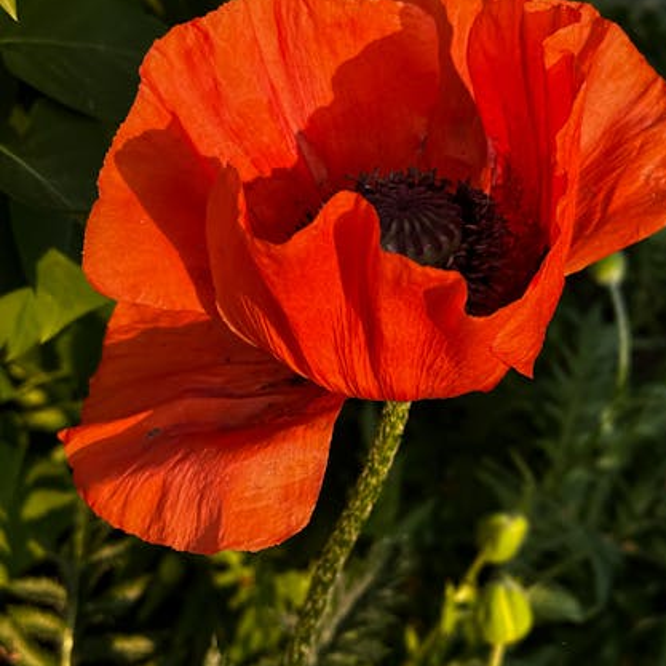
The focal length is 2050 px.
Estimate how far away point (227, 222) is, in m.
0.35
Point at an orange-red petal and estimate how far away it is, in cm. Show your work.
Location: (257, 123)
Edges: (85, 251), (417, 8)
Size in pixels = sqrt((417 - 85)^2 + (251 - 8)^2) = 411 px
Physical size: about 7.7 cm
Depth = focal length * physical size / size in pixels = 2050 * 7.7 / 411 = 38.4 cm
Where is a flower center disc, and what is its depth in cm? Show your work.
Location: (441, 229)
Edges: (361, 174), (499, 297)
Size in pixels = sqrt((499 - 361)^2 + (297 - 174)^2) = 185 px
Physical size: about 3.5 cm
Depth = focal length * physical size / size in pixels = 2050 * 3.5 / 185 = 38.8 cm
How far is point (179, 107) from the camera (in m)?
0.37
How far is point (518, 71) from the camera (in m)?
0.37
